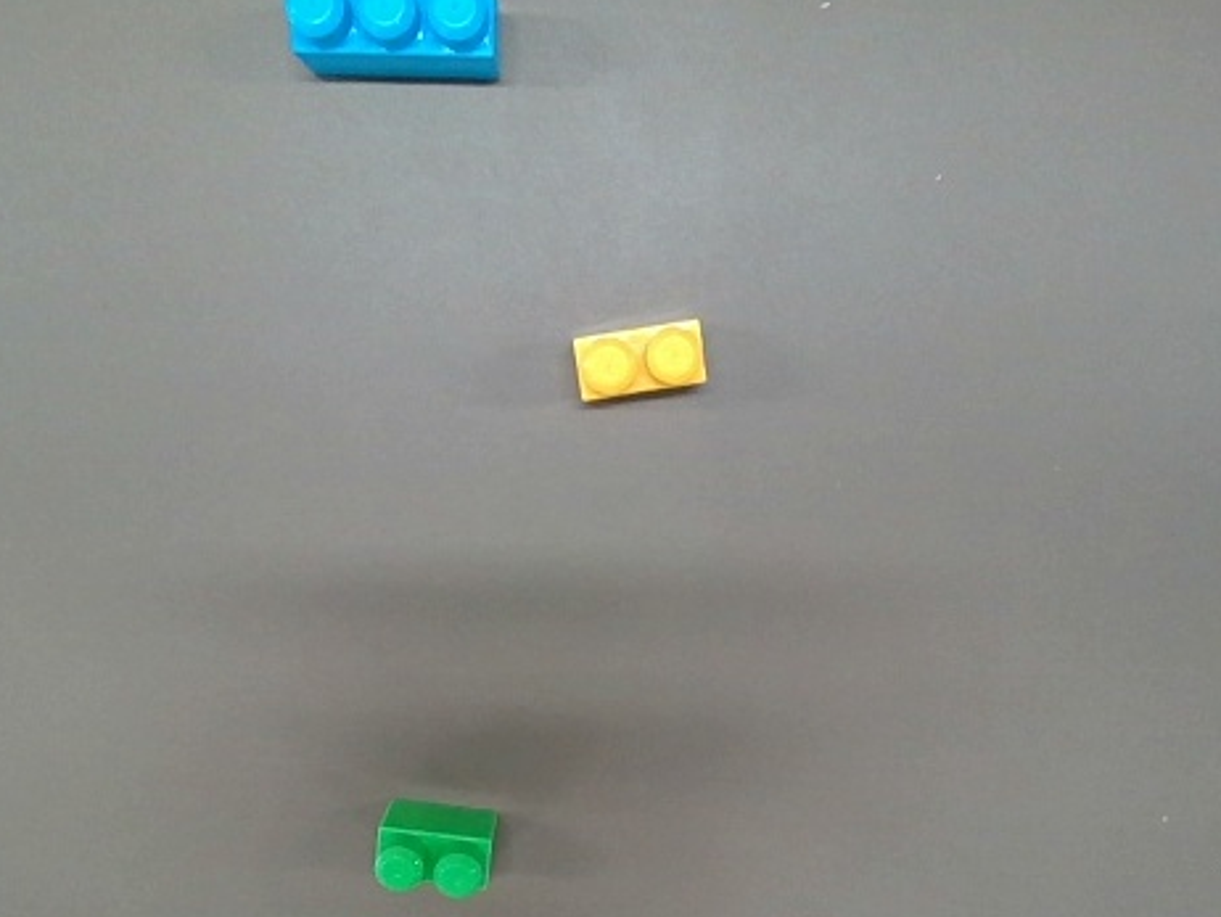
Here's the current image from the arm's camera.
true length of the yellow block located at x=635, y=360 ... 63 mm
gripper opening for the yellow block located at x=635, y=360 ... 32 mm
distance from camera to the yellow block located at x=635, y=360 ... 510 mm
